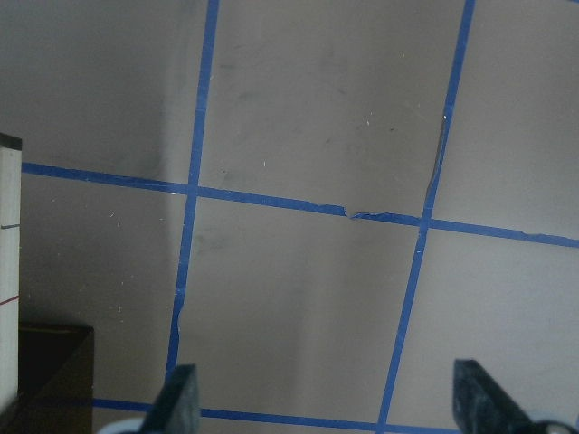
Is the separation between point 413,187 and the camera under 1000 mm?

yes

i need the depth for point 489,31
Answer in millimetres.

402 mm

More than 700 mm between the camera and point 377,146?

no

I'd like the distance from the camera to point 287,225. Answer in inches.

16.7 in

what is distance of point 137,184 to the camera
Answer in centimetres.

40.6 cm

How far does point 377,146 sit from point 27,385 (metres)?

0.366 m

